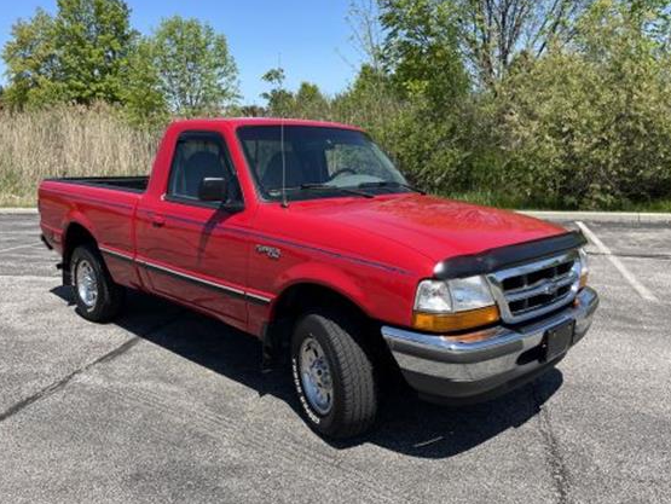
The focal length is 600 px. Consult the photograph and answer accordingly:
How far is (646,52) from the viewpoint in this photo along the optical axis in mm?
12900

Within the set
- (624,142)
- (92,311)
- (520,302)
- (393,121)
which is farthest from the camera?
(393,121)

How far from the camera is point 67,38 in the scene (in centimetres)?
4448

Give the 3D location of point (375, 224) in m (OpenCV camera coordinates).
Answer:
(0.23, -0.16, 3.41)

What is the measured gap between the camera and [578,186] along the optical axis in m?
13.6

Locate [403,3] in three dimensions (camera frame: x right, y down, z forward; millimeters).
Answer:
(2100, -7720, 18411)

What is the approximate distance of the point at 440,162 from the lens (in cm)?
1498

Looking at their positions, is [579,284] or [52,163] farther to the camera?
[52,163]

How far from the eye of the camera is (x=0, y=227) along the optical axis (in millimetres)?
12554

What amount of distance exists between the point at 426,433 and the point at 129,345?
282 cm

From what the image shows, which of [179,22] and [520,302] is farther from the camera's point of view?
[179,22]

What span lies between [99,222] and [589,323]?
4167mm

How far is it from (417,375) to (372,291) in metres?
0.48

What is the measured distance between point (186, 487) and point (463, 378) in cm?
152

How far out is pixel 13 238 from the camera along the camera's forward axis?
11.1 m

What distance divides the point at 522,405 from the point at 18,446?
3142 millimetres

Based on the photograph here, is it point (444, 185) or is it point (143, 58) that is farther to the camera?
point (143, 58)

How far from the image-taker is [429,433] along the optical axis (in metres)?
3.64

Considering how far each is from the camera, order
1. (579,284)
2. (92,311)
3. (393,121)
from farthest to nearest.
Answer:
1. (393,121)
2. (92,311)
3. (579,284)

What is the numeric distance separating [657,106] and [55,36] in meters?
44.3

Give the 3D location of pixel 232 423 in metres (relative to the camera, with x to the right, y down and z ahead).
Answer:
(-0.64, 1.08, 3.75)

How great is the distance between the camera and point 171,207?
4.58m

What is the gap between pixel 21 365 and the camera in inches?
186
